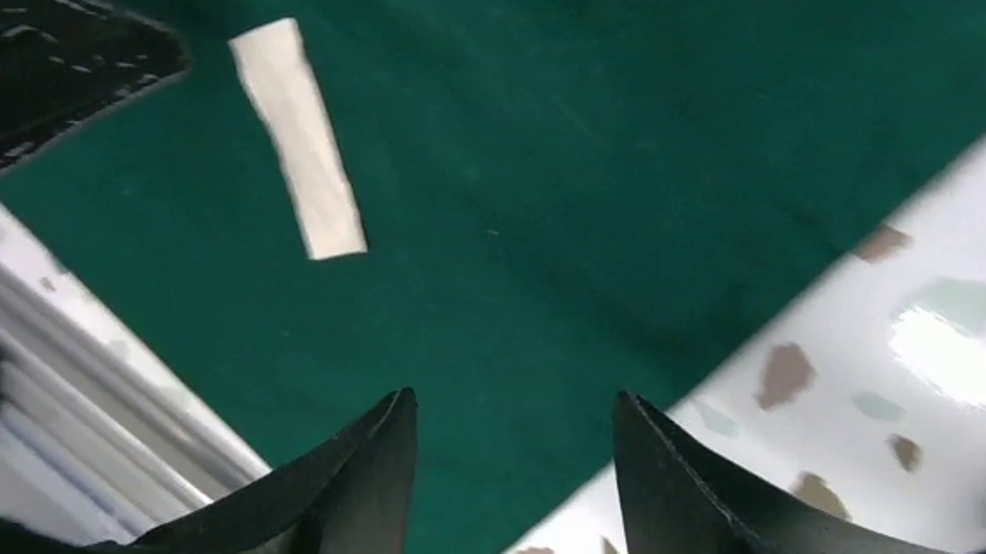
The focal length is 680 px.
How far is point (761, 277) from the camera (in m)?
0.167
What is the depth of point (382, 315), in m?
0.223
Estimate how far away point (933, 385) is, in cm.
16.4
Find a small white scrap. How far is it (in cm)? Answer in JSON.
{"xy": [272, 68], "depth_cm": 20.3}
